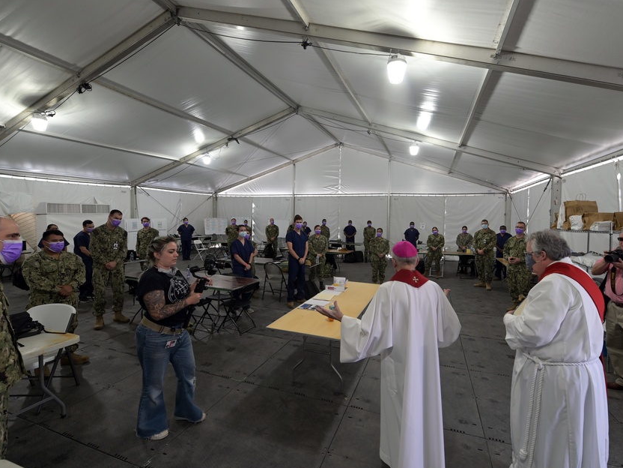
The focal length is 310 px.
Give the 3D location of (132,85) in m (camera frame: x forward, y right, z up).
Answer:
(6.61, -3.66, 3.07)

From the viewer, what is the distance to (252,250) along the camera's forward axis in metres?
6.42

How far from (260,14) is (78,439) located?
5.35m

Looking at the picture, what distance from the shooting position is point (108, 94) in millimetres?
6757

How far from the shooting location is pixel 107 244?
216 inches

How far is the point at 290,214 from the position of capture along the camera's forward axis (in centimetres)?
1545

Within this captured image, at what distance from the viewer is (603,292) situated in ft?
11.0

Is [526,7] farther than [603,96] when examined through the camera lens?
No

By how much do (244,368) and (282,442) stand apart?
1462mm

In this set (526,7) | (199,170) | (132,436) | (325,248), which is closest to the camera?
(526,7)

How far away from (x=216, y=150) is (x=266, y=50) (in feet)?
20.8

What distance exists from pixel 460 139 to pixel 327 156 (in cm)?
845

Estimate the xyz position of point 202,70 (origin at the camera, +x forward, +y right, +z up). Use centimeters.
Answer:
(641, -219, 334)

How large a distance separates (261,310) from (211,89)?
5121 mm

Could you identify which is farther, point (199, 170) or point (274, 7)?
point (199, 170)

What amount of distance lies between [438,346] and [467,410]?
1.43 metres

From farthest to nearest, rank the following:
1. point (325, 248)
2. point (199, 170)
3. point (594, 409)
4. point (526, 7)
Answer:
point (199, 170) → point (325, 248) → point (526, 7) → point (594, 409)

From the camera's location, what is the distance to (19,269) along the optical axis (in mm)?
4199

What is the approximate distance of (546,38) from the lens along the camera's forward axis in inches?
100

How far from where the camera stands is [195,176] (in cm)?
1414

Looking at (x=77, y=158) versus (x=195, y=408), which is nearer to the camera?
(x=195, y=408)

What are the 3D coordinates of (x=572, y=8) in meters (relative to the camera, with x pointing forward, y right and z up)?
(2.09, 1.93, 1.66)

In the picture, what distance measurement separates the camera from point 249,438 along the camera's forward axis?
2708mm
